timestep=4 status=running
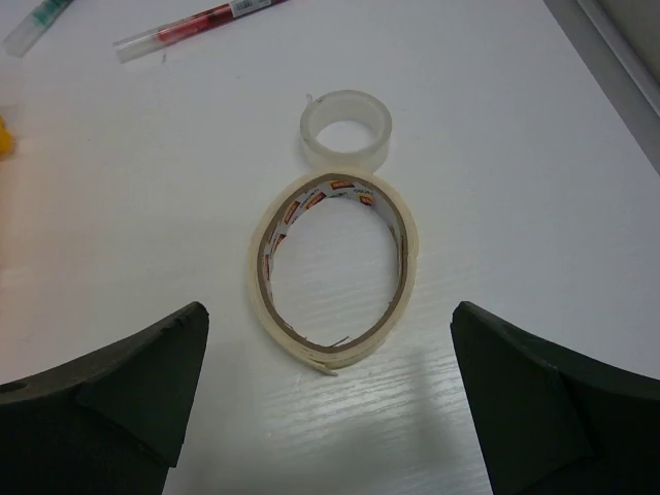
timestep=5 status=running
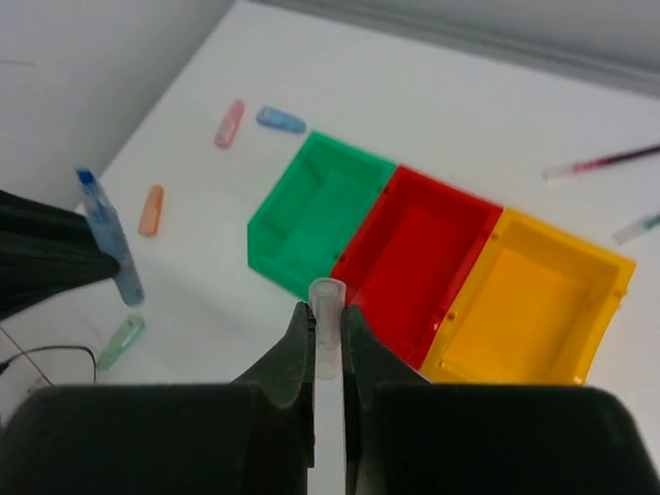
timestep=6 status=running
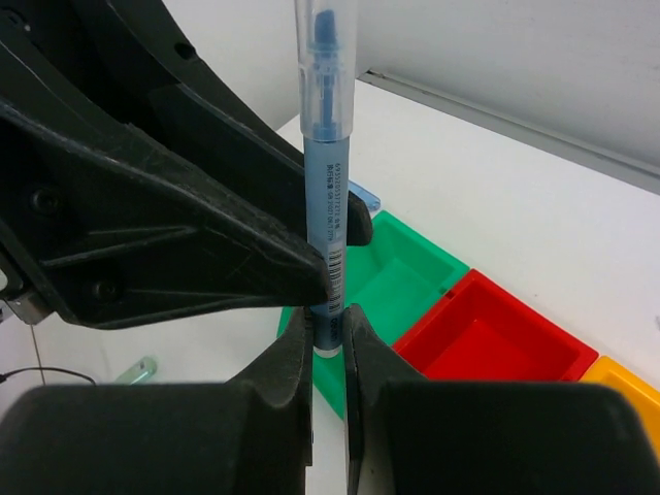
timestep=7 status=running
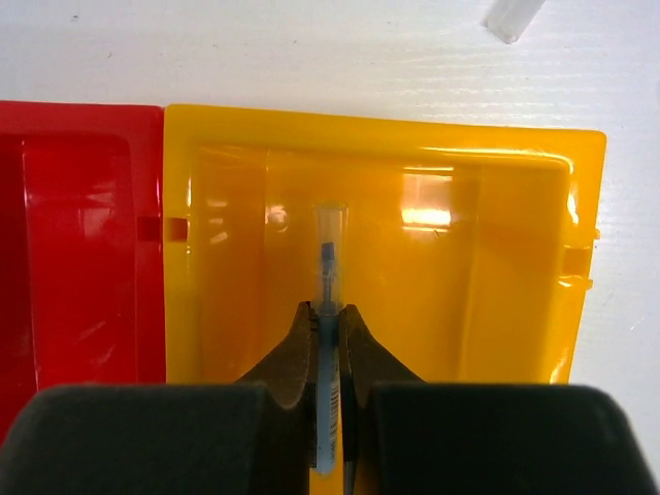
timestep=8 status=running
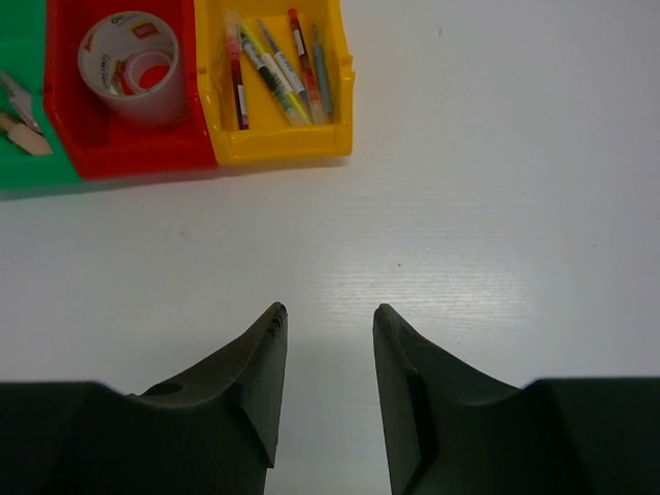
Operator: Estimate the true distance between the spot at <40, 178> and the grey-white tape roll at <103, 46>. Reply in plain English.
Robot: Estimated: 12.5 cm.
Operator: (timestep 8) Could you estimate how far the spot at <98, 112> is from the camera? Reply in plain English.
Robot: Close to 36.0 cm.
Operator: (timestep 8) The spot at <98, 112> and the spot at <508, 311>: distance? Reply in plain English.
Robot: Approximately 40.6 cm.
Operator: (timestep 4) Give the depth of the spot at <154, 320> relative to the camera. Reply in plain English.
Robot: 20.1 cm from the camera.
